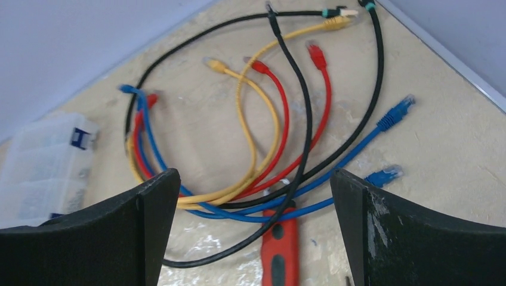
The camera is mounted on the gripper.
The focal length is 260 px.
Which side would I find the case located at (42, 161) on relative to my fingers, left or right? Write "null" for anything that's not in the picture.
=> Left.
